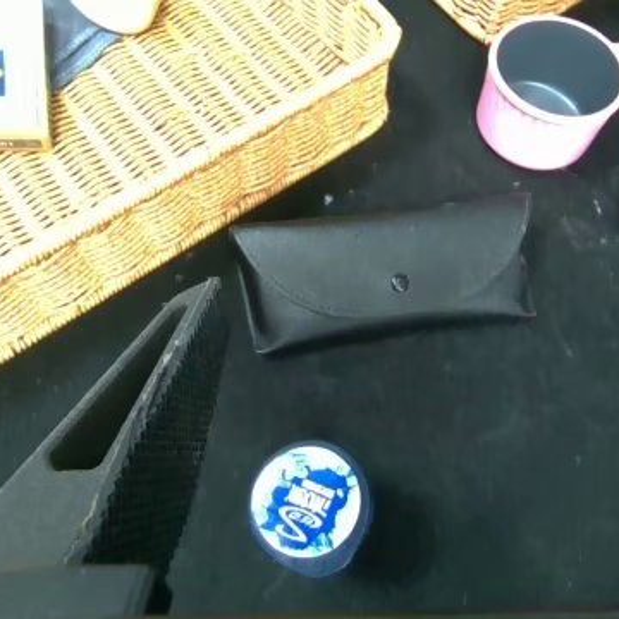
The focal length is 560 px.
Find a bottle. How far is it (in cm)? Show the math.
Location: (308, 504)
Opposite edges: (266, 462), (355, 550)
Size in pixels = sqrt((355 - 266)^2 + (550 - 462)^2) = 125 px
Actual size ≈ 4.7 cm
Depth = focal length * actual size / size in pixels = 560 * 4.7 / 125 = 21.1 cm
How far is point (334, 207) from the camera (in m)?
0.351
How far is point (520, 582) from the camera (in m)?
0.275
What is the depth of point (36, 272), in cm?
26.3
